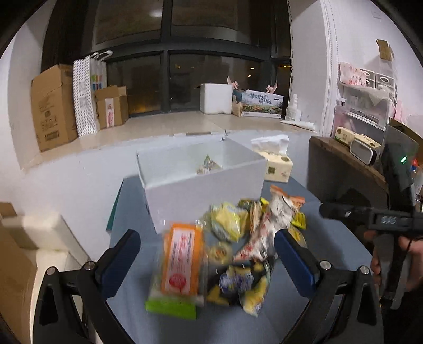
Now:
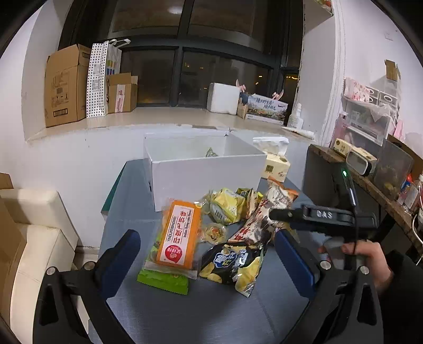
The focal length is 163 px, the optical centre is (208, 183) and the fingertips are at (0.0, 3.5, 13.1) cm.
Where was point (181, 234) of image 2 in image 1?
[183, 260]
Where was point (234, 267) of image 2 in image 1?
[241, 291]
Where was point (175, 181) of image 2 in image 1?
[172, 203]
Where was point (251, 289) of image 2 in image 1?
[260, 309]
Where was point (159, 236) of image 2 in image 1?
[162, 265]
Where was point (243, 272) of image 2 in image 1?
[250, 294]
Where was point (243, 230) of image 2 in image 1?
[248, 247]
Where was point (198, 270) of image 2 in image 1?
[204, 295]
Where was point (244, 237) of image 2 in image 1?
[249, 255]
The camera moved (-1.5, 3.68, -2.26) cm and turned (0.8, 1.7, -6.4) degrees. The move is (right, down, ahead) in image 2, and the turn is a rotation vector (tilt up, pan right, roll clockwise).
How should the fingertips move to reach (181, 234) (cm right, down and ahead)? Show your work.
In image 1: (183, 260)
Lens distortion: too large to triangulate
Depth ≈ 25.0 cm
Right of the camera ≈ -4.4 cm
Down from the camera ≈ 8.1 cm
Offset = (right, down, depth) − fingertips = (-4.4, 8.1, 25.0) − (0.0, 3.5, 13.1) = (-4.4, 4.6, 11.9) cm
Between the fingers? no
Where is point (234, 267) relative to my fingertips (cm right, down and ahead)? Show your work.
In image 1: (241, 291)
Lens distortion: too large to triangulate
Depth ≈ 21.0 cm
Right of the camera ≈ 3.7 cm
Down from the camera ≈ 12.2 cm
Offset = (right, down, depth) − fingertips = (3.7, 12.2, 21.0) − (0.0, 3.5, 13.1) = (3.7, 8.7, 7.9) cm
Between the fingers? no
